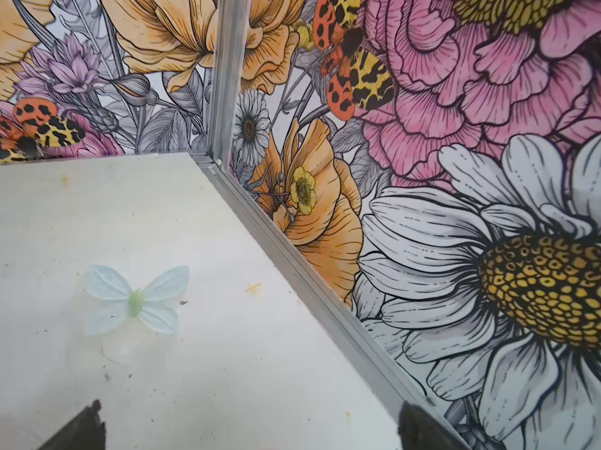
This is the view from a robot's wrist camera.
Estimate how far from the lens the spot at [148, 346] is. 243mm
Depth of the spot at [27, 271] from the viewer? 258mm
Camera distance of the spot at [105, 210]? 357mm
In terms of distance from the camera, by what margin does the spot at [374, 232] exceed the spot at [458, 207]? 71mm
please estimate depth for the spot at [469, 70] 283mm
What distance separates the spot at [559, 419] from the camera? 268mm
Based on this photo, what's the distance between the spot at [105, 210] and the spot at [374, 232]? 338mm
